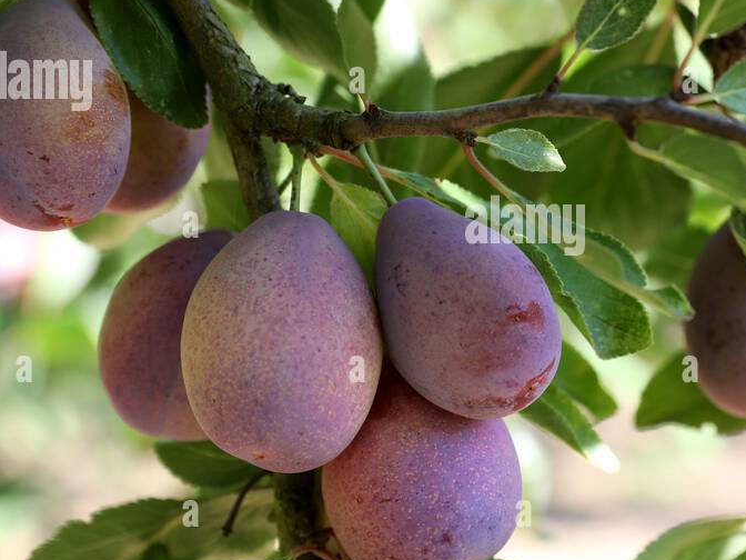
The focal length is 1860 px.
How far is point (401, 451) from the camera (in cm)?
37.6
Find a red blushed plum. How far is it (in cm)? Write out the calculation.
Pixel: (281, 346)
Endpoints: (279, 472), (288, 212)
Size in pixels = √((288 - 279)² + (472 - 212)²) = 260 px
Physical size ≈ 5.1 cm
Distance from the camera = focal length × physical size / size in pixels = 1860 × 5.1 / 260 = 36.5 cm
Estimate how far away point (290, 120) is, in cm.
37.9
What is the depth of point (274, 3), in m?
0.45
